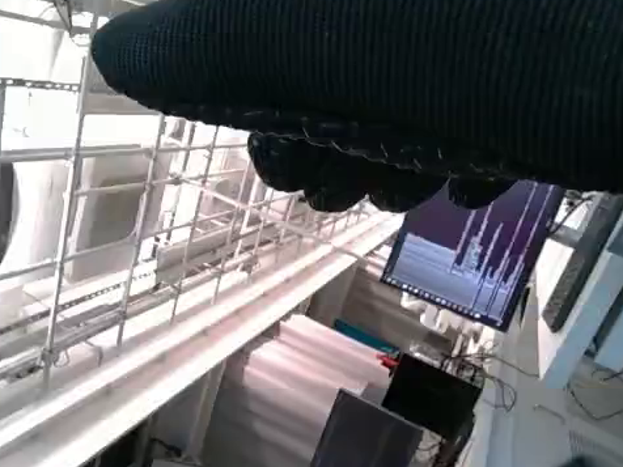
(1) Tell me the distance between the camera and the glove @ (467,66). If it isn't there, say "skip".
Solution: 5.7 cm or so.
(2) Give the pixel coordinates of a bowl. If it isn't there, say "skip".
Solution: skip
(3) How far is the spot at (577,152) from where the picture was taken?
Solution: 5.5 cm.
